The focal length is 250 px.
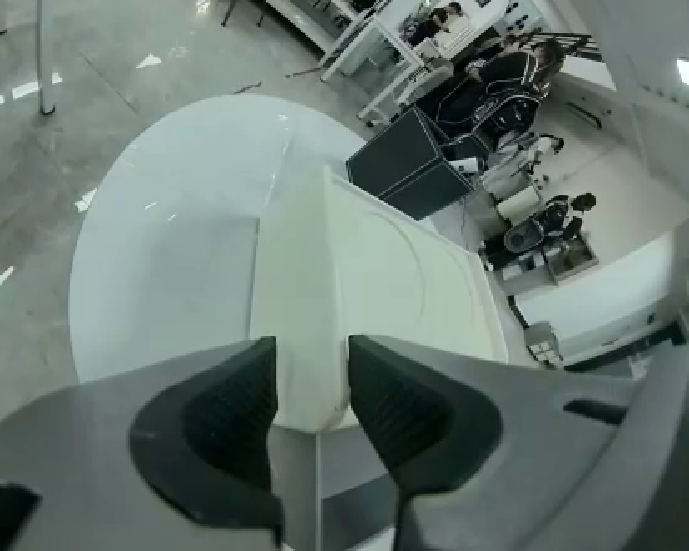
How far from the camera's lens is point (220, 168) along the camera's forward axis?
0.181m

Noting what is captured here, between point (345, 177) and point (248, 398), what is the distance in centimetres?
28.1

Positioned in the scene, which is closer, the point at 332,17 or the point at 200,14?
the point at 200,14

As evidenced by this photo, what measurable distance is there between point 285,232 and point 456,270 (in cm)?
14.6

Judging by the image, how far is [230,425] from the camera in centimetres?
7.0

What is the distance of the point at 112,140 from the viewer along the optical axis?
62.5 cm

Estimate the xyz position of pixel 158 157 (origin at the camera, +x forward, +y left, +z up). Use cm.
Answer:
(14.4, 13.9, 8.3)

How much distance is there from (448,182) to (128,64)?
1.515 metres

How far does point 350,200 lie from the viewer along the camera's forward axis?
152 millimetres

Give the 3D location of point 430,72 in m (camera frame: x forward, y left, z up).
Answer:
(1.640, -0.783, 1.647)

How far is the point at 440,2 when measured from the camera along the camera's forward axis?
8.426ft

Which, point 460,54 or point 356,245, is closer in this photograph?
point 356,245

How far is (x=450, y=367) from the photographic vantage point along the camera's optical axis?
0.245ft

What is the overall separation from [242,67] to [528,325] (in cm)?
438.6

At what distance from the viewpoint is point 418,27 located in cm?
288.8

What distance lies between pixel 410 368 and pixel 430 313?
0.094 m

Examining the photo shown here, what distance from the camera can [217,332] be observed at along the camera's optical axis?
151 mm

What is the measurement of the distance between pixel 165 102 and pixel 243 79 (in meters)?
0.620

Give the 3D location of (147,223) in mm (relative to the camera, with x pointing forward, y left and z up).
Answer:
(133, 128, 28)

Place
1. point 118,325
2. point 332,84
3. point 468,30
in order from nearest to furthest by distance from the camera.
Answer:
point 118,325 < point 332,84 < point 468,30

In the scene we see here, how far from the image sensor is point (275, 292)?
5.47 inches

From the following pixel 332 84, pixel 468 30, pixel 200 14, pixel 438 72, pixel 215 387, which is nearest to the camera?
pixel 215 387

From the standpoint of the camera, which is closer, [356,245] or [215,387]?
[215,387]
